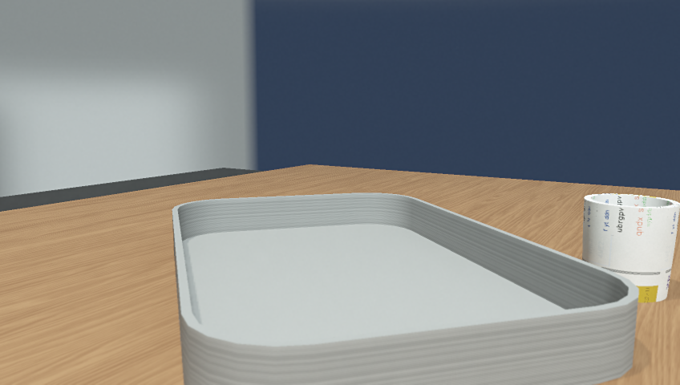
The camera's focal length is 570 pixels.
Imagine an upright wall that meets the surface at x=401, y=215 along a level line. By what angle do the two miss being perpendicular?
90 deg.
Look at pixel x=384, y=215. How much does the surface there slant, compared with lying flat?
90 deg.
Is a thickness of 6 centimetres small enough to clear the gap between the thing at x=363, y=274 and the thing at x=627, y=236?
No.
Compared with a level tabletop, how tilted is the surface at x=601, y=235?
88 deg.
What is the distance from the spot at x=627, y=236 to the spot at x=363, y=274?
15 centimetres.
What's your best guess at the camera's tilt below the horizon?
9 deg.
